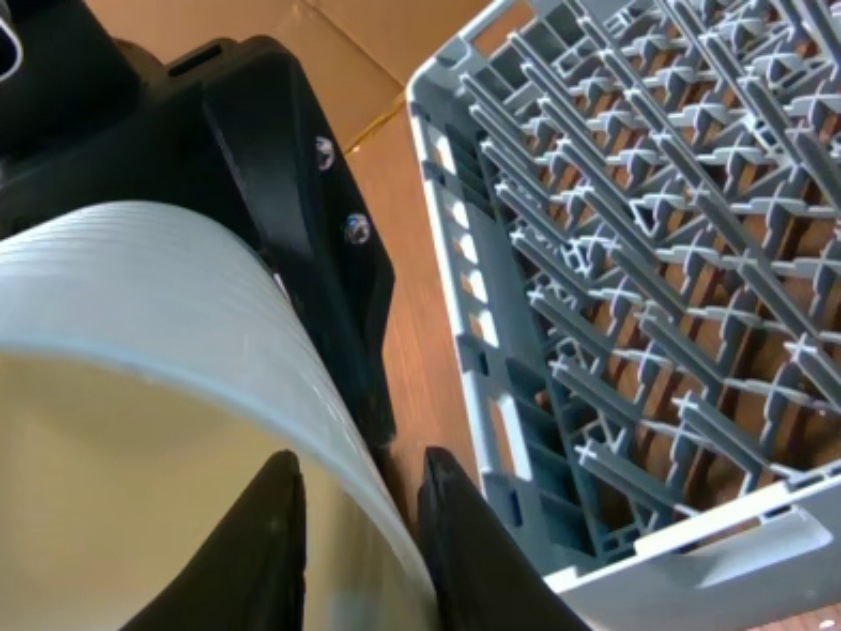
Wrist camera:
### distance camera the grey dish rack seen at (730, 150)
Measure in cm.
about 45.1 cm

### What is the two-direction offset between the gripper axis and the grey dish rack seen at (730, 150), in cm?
right by 24.5 cm, down by 5.5 cm

